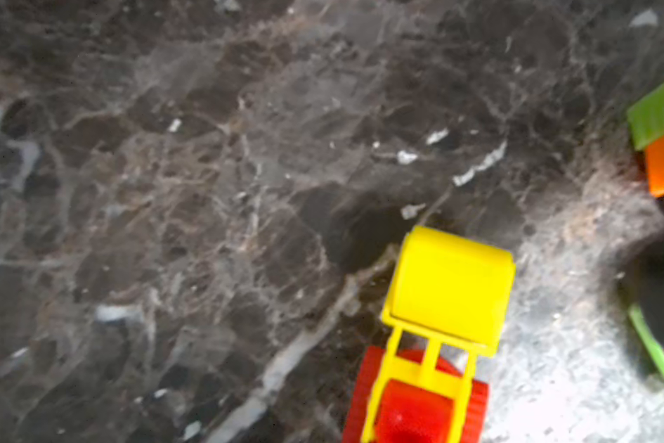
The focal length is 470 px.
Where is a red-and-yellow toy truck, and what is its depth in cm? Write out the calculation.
Location: (417, 408)
Edges: (354, 394), (481, 427)
Size in pixels = √((481 − 354)² + (427 − 394)²) = 131 px
Real size ≈ 2.8 cm
Distance = focal length × real size / size in pixels = 470 × 2.8 / 131 = 10.0 cm
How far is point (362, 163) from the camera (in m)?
0.123
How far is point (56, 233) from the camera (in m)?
0.117
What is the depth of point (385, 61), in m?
0.123
